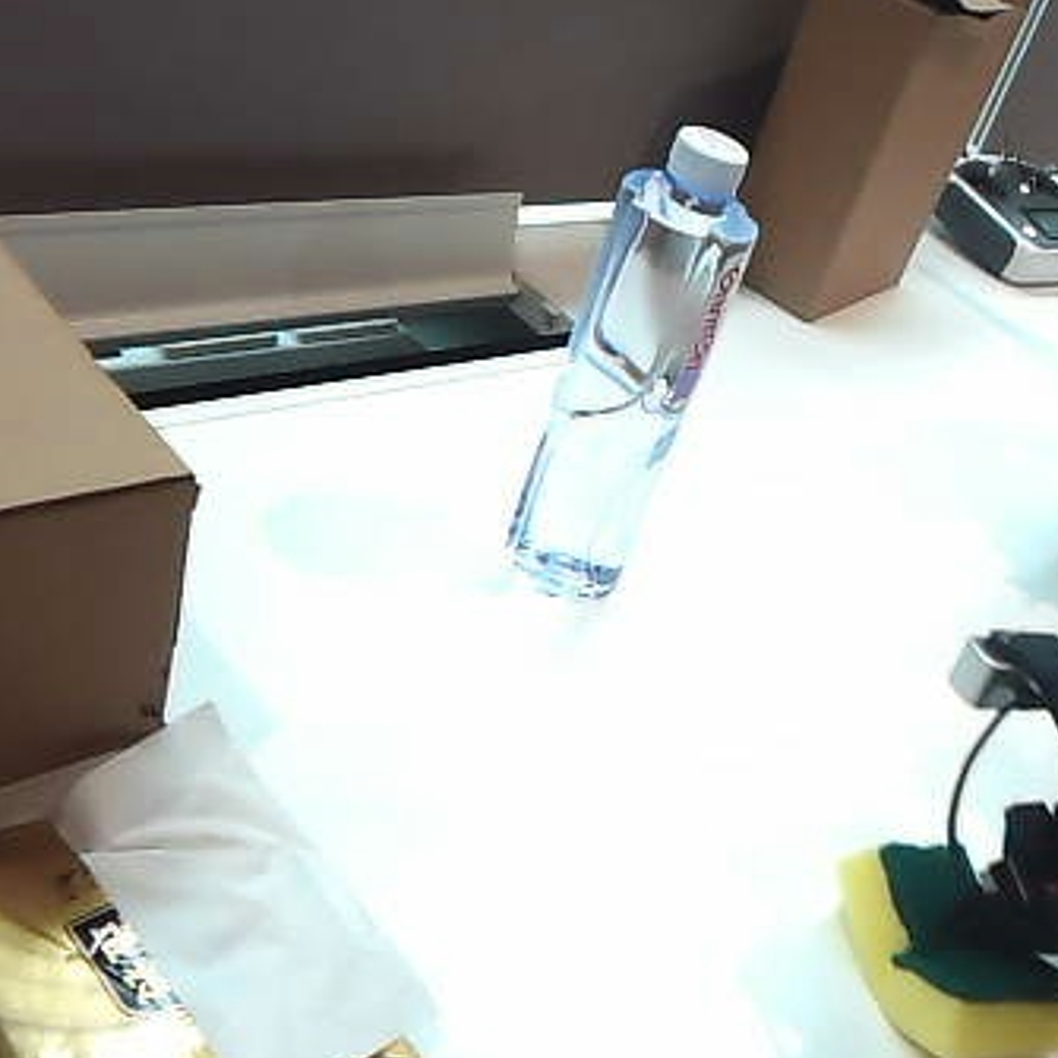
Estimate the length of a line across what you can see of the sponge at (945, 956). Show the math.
Physical span ≈ 10.3 cm
Edges: (857, 857), (1033, 1056)
Span in pixels = √((1033 − 857)² + (1056 − 857)²) = 266 px
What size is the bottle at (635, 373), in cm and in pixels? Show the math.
Physical span ≈ 23.6 cm
Edges: (563, 596), (714, 130)
Span in pixels = √((714 − 563)² + (596 − 130)²) = 490 px
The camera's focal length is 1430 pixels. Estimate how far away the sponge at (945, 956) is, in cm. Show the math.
Depth = focal length × physical span ÷ span in pixels = 1430 × 10.3 ÷ 266 = 55.4 cm
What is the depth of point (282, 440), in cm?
73.2
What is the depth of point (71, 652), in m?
0.415
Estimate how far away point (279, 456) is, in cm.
72.1
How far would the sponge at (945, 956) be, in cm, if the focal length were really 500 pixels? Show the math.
Depth = focal length × physical span ÷ span in pixels = 500 × 10.3 ÷ 266 = 19.4 cm
